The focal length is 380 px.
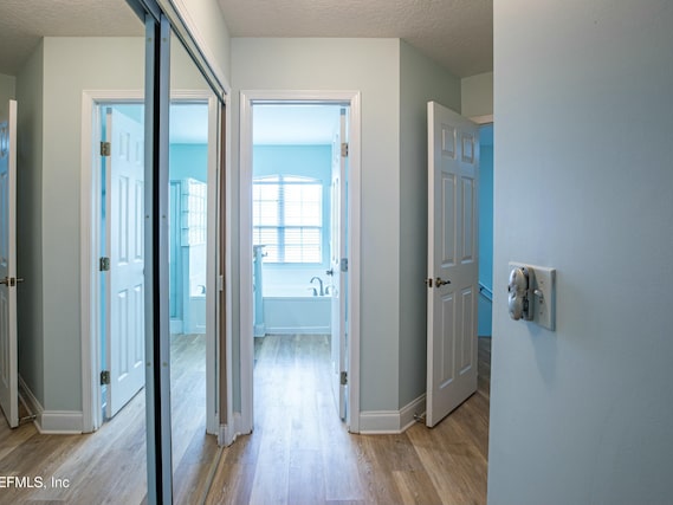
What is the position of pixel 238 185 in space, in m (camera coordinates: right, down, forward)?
(-0.59, -0.40, 2.27)

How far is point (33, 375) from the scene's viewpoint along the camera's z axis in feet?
2.50

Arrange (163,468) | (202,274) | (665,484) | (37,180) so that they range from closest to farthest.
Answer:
(665,484) < (37,180) < (163,468) < (202,274)

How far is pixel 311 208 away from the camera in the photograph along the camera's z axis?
5660 millimetres

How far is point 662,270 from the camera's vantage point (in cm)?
45

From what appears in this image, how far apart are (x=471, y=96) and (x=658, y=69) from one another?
2.75 m

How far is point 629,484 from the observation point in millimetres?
494

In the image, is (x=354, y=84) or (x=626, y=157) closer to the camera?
(x=626, y=157)

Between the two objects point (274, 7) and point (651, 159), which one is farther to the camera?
point (274, 7)

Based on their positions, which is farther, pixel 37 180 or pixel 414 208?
pixel 414 208

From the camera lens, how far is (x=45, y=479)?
70 cm

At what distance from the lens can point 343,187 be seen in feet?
8.08

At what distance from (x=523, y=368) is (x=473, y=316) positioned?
2.22 metres

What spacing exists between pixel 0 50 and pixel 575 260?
104 cm

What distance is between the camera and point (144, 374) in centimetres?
116

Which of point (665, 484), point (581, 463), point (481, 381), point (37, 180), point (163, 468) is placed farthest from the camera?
point (481, 381)

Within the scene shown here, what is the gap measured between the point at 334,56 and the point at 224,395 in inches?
83.5

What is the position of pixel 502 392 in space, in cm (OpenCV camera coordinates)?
(37, 31, 88)

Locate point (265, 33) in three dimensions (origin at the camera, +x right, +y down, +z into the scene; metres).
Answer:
(-0.42, -1.29, 2.25)

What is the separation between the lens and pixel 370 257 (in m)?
2.38

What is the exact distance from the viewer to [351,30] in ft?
7.35

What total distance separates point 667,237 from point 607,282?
111 millimetres

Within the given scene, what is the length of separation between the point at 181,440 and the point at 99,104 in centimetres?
130
